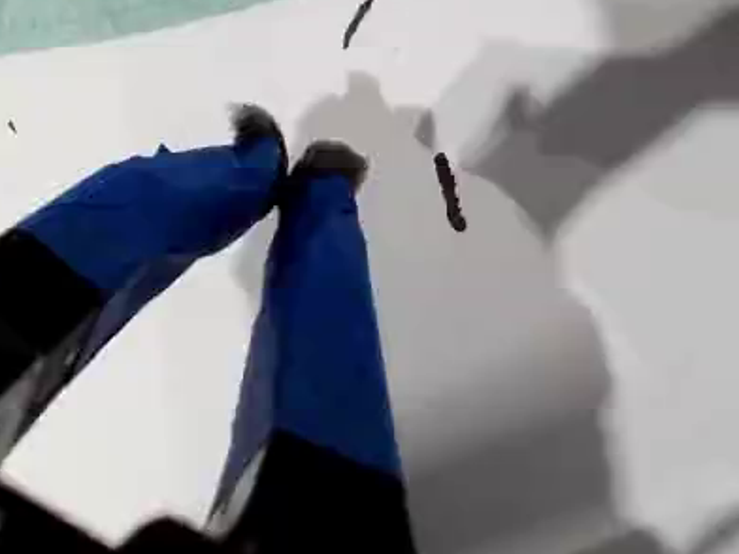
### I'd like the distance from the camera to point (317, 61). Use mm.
~197 millimetres

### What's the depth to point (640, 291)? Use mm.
~180 millimetres

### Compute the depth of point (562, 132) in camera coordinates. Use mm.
~181 millimetres

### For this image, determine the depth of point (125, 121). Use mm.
~219 millimetres

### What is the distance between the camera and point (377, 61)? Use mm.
~192 millimetres

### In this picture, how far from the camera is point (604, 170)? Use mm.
~179 millimetres

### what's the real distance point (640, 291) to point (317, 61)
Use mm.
~81 millimetres

